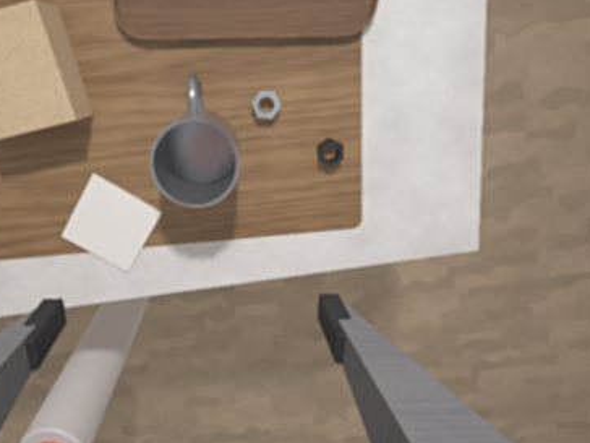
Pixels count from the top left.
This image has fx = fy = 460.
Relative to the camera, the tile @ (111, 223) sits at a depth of 49.6 centimeters.
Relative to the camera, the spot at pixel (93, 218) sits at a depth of 49.2 centimeters.
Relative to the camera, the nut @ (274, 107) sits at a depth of 47.1 centimeters.
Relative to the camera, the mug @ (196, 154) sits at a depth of 48.5 centimeters.
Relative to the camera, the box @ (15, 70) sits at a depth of 39.0 centimeters.
